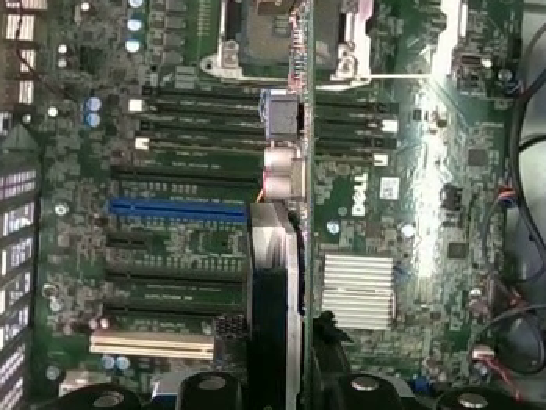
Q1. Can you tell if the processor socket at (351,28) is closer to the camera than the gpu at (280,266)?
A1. No.

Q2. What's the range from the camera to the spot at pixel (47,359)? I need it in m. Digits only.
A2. 0.380

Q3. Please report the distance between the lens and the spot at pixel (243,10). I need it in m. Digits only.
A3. 0.359

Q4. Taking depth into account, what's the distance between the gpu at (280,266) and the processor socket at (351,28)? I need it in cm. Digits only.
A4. 25.8

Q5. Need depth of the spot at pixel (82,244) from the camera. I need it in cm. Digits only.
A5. 37.3

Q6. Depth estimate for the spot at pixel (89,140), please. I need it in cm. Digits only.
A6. 36.5

